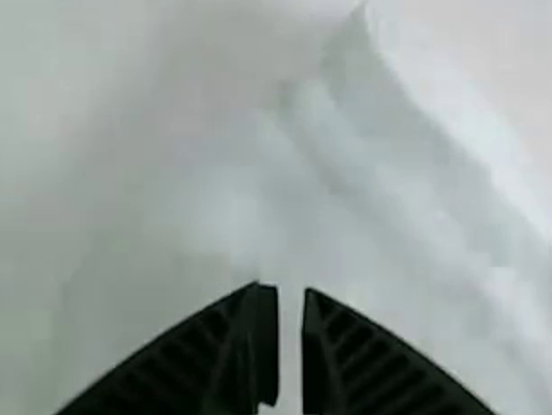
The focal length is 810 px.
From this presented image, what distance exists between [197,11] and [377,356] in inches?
3.40

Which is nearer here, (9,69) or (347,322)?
(347,322)

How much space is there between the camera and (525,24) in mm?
162

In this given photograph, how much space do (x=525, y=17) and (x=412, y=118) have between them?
3.0cm

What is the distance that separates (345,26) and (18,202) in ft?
0.255

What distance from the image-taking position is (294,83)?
167 mm

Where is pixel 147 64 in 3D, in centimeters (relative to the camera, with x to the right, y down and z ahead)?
(-2.7, -3.0, 16.9)

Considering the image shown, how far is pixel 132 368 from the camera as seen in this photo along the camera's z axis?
112 mm

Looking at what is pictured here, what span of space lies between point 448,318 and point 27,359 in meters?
0.090

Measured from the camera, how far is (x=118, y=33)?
6.66 inches

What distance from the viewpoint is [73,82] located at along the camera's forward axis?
0.171m

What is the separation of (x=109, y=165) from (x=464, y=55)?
7.7cm

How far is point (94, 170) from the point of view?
17.3cm

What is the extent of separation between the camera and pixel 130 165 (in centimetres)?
17.2

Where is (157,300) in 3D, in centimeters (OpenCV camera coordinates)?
(-2.5, 2.0, 17.6)

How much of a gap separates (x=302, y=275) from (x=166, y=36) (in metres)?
0.057

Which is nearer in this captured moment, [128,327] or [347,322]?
[347,322]

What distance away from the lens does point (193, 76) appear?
0.169m

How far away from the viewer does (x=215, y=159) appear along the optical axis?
17.1cm

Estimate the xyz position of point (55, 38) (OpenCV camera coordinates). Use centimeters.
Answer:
(-4.5, -3.5, 17.0)

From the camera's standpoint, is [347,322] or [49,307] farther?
[49,307]
